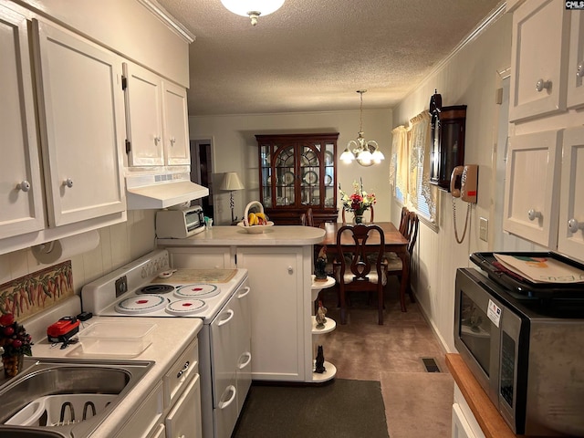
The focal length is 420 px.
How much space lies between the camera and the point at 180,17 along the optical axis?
231cm

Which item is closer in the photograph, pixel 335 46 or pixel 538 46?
pixel 538 46

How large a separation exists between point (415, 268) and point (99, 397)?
3993mm

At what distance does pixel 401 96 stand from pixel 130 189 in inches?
165

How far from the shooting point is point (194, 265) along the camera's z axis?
111 inches

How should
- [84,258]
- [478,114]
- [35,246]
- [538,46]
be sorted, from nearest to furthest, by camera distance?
1. [538,46]
2. [35,246]
3. [84,258]
4. [478,114]

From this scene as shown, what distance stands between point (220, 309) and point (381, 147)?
199 inches

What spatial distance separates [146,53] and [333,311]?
10.4 feet

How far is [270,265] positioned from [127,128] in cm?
129

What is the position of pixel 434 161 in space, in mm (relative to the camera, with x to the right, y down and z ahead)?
(1141, -463, 3361)

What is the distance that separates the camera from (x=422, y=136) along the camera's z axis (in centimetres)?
399

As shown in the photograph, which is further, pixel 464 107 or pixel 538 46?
pixel 464 107

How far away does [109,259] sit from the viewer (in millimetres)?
2240

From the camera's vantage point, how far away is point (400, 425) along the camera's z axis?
2516 mm

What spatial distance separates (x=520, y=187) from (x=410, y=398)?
1964 millimetres

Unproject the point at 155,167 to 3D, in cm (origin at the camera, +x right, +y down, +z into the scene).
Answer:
(-70, -26, 216)

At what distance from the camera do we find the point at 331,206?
6516mm

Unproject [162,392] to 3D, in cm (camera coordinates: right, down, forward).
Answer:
(-46, 62, 149)

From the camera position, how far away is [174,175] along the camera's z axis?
7.96 ft

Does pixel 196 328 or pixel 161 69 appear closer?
pixel 196 328

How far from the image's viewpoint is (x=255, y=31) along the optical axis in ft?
8.38

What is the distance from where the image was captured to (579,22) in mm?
1002

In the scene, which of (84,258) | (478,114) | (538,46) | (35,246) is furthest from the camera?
(478,114)
